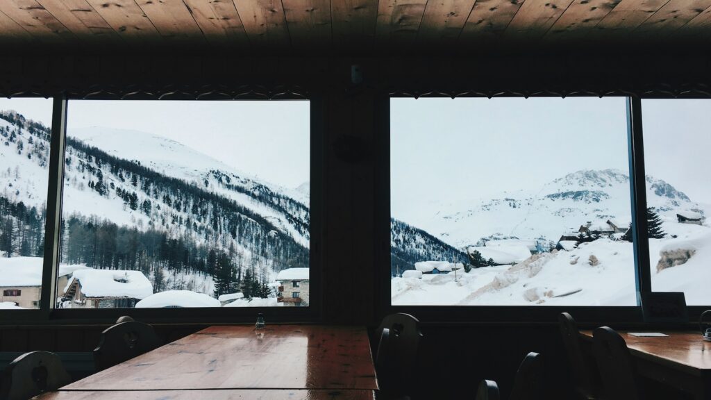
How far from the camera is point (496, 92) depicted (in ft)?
12.0

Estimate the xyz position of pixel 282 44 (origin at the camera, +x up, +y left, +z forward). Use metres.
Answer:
(1.11, 0.52, 3.55)

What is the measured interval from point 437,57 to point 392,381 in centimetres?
233

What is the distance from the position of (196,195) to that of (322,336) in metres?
1.56

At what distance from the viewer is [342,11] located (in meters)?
3.07

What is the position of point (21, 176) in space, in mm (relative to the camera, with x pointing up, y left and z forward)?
(180, 2503, 3736)

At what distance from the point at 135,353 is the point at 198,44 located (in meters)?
2.15

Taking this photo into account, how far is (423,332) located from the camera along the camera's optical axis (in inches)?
140

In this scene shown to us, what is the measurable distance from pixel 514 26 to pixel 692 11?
1.07 m

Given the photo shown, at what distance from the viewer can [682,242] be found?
3.76m

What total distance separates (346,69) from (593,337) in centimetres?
243

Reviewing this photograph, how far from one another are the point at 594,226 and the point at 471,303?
1114mm

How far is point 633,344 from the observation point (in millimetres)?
2789

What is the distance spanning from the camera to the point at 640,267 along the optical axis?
3688 mm

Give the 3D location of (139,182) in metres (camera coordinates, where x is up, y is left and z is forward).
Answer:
(0.13, 1.63, 3.77)

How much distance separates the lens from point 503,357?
11.6 ft

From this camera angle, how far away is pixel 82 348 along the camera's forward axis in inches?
137

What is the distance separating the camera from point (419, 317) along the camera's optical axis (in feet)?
11.8
